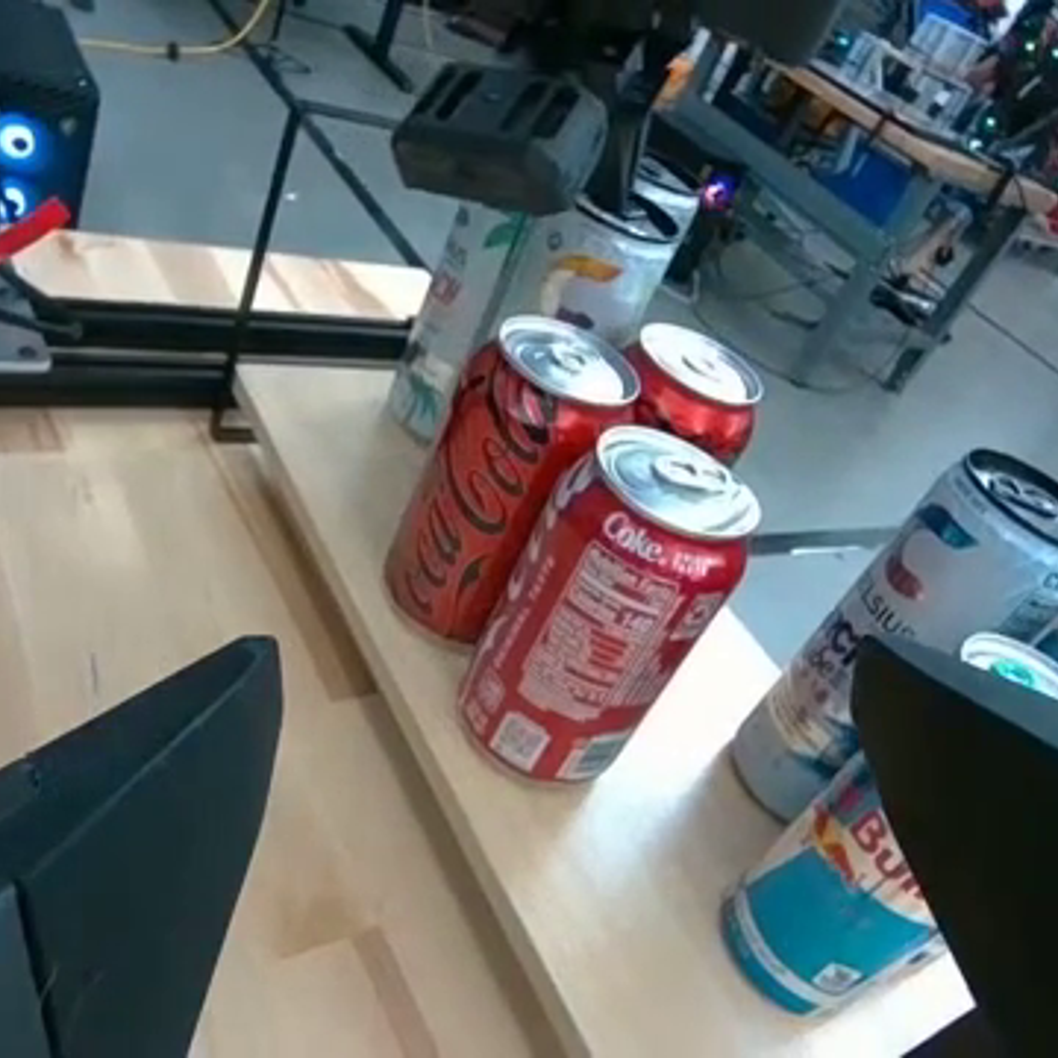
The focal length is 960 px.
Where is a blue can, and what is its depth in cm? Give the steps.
Location: (830, 927)
Edge pixels: (786, 832), (866, 993)
Size in the image = √((866 - 786)² + (993 - 832)²) = 180 px
Actual size ≈ 5.5 cm
Depth = focal length · actual size / size in the image = 960 · 5.5 / 180 = 29.3 cm
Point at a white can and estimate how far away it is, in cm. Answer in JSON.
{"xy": [997, 553], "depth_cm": 30.0}
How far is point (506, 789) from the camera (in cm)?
34.3
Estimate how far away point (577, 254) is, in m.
0.380
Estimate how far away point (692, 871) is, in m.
0.345
